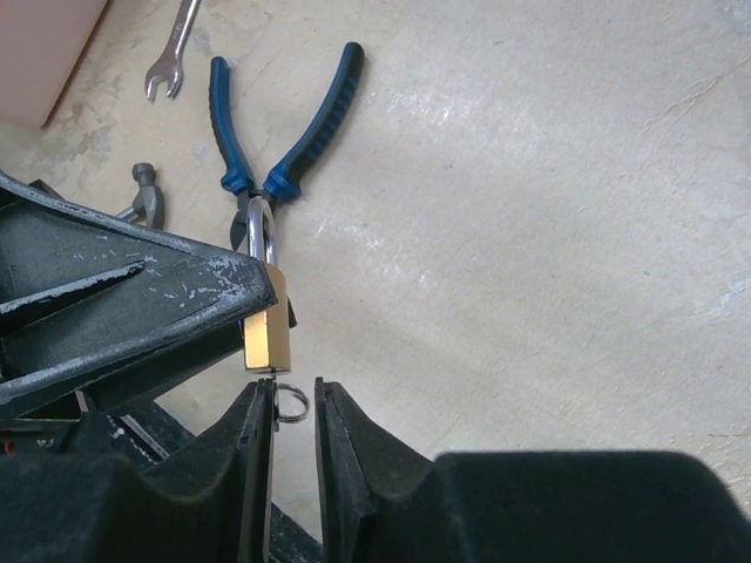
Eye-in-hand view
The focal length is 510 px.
Pulled directly away from the camera, would the silver wrench at pixel (167,69) lead the way ahead of the small brass padlock at pixel (266,325)?
(a) yes
(b) no
Answer:
(a) yes
Sorting objects by depth in ascending order, with depth measured from the camera, which comes last, the silver wrench at pixel (167,69) or the small brass padlock at pixel (266,325)?
(a) the small brass padlock
(b) the silver wrench
Answer:
(b) the silver wrench
Suppose a haze effect is added that grows stronger toward the bottom of the picture; which of the silver wrench at pixel (167,69) or the small brass padlock at pixel (266,325) looks hazier?
(a) the small brass padlock
(b) the silver wrench
Answer:
(a) the small brass padlock
